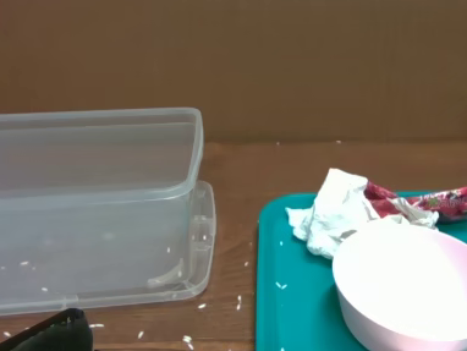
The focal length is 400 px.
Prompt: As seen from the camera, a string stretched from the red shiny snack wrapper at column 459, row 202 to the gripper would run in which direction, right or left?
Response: left

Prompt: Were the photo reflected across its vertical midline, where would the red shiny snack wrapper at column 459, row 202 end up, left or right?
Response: left

